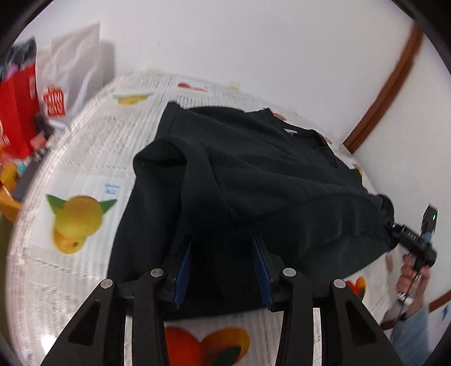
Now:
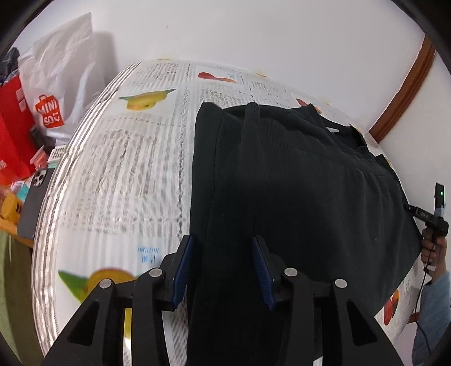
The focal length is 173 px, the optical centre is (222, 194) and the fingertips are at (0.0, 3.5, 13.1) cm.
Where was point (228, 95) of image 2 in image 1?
[197, 100]
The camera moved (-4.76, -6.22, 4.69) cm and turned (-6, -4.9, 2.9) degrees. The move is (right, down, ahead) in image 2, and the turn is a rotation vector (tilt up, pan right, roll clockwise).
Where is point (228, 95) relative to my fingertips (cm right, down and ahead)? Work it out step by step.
In image 1: (197, 100)
Lens distortion: too large to triangulate
Depth by eye ≈ 26.7 cm
Right of the camera ≈ 0.9 cm
Down from the camera ≈ -17.4 cm
From the fingertips = (right, down, depth) - fingertips = (0.9, -17.4, 26.7) - (0.0, 3.5, 13.1) = (0.9, -20.9, 13.6) cm
If I closed now, would that point be between the fingertips? no
